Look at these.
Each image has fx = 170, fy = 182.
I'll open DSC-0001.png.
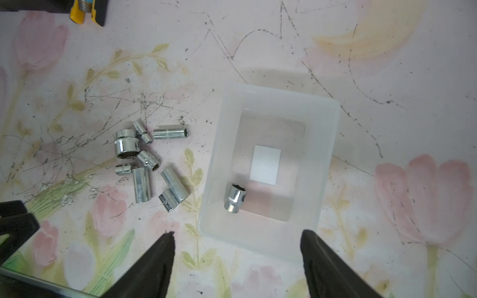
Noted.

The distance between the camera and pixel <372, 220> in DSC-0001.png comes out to 20.7 cm.
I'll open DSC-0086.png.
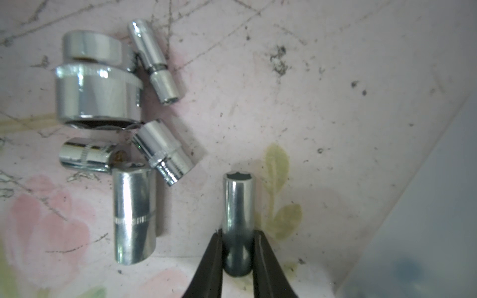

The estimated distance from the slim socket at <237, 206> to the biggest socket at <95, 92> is 7.4 cm.
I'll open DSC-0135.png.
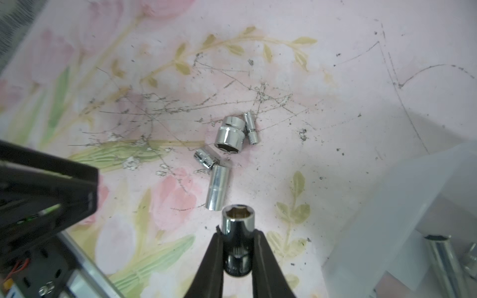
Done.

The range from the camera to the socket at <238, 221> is 7.9 cm.
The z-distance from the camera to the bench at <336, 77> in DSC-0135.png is 19.6 cm.
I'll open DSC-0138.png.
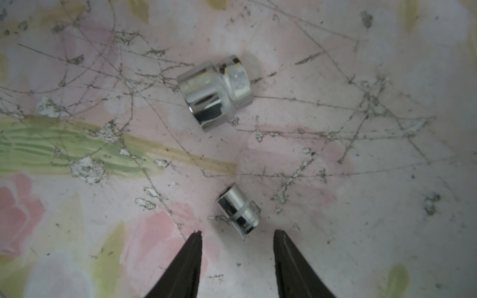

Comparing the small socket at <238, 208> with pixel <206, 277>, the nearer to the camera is the small socket at <238, 208>.
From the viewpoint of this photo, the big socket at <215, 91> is 8.1 cm away.
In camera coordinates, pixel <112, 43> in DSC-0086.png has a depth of 6.9 cm.
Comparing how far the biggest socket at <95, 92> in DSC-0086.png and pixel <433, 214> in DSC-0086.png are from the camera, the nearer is the biggest socket at <95, 92> in DSC-0086.png.
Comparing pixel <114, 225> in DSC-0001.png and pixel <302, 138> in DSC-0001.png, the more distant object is pixel <114, 225> in DSC-0001.png.
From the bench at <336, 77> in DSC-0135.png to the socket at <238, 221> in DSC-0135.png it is 19.7 cm.
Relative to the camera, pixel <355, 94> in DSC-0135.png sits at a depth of 18.9 cm.
